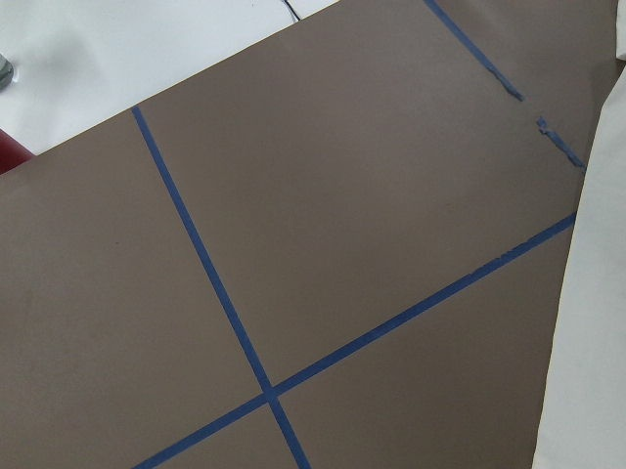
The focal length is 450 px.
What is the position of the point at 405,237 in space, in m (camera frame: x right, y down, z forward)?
(0.097, 0.001, 0.482)

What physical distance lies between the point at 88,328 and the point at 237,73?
354 millimetres

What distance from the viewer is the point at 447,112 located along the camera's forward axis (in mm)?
529

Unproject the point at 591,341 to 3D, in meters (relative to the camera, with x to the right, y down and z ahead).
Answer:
(0.260, 0.098, 0.425)

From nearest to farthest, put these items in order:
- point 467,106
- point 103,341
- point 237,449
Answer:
point 237,449
point 103,341
point 467,106

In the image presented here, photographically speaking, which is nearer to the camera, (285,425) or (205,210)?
(285,425)

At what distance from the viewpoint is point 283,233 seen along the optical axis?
1.640 feet

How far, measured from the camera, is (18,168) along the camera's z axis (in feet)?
1.88

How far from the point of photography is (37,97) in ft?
2.42

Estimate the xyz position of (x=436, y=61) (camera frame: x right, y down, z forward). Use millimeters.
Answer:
(151, -216, 557)

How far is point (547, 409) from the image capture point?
1.344ft

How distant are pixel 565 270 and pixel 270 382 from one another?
1.026 ft

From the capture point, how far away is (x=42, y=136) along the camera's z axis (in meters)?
0.71

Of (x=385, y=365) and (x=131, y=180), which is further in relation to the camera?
(x=131, y=180)

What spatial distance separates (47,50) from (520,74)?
2.459 feet

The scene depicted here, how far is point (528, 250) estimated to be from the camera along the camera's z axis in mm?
462

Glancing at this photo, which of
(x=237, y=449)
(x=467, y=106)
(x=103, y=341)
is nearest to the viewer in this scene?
(x=237, y=449)

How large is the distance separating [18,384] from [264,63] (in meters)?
0.47

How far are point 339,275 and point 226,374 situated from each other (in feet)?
0.50

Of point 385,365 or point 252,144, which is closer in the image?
point 385,365

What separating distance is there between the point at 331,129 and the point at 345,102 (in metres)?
0.04

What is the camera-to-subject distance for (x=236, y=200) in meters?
0.52

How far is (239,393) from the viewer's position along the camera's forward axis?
17.52 inches
